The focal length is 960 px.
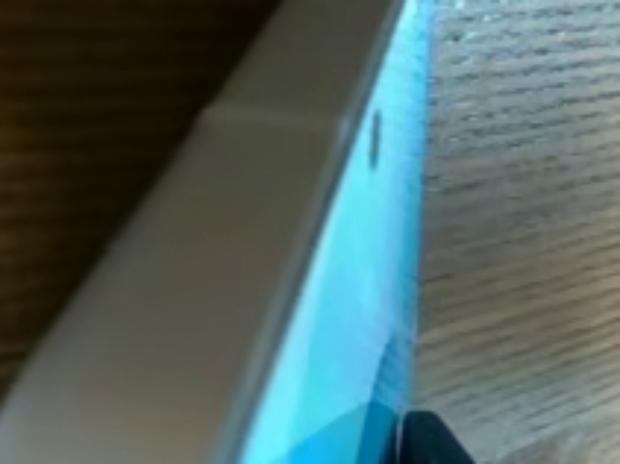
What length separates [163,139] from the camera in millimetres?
83

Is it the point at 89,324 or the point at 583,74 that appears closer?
the point at 89,324

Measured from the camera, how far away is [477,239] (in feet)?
0.377

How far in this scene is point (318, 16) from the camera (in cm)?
6.9

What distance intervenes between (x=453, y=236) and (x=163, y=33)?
0.048m

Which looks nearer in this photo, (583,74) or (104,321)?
(104,321)

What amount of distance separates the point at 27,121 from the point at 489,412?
82 millimetres

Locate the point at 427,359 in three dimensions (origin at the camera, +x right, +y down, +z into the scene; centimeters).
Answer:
(1.4, 1.5, 12.0)

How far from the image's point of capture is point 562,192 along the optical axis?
12.0 centimetres

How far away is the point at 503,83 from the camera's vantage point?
10.4 cm

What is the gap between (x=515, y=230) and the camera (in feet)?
0.388

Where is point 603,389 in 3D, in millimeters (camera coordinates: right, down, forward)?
(45, 24, 150)

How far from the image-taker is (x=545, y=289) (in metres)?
0.128

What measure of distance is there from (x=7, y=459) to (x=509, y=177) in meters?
0.080

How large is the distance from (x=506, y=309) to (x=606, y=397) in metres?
0.038

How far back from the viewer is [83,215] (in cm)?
8.2

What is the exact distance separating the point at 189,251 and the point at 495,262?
0.073 m

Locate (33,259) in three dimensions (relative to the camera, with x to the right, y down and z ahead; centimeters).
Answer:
(-2.3, 0.2, 8.1)

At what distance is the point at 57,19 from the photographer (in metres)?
0.072
